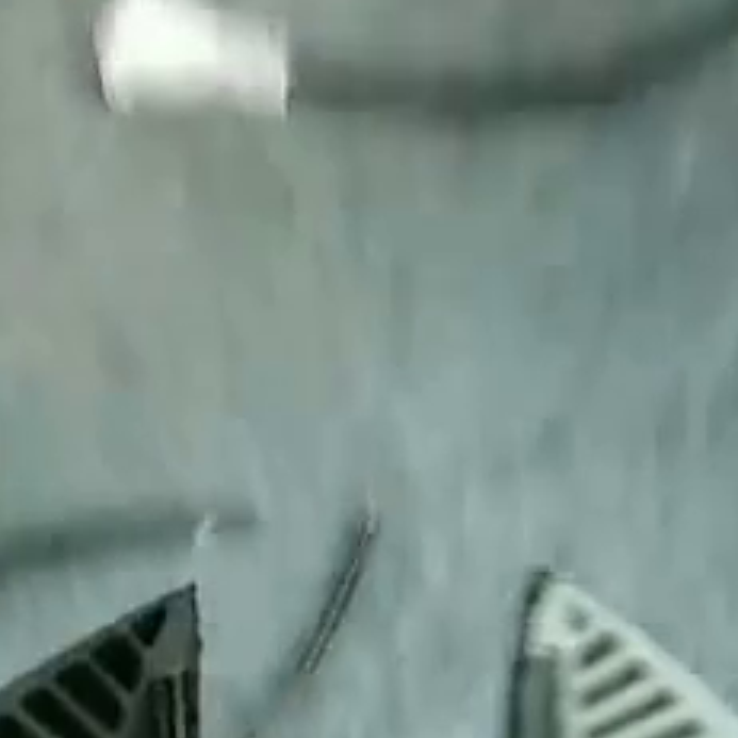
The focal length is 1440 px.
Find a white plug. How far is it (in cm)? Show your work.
Pixel: (174, 49)
Edges: (97, 31), (282, 31)
Span in pixels = 282 − 97 = 185 px
Real span ≈ 3.9 cm
Depth = focal length × real span / span in pixels = 1440 × 3.9 / 185 = 30.4 cm
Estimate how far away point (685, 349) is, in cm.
26.1
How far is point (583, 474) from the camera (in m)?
0.264
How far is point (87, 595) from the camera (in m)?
0.295
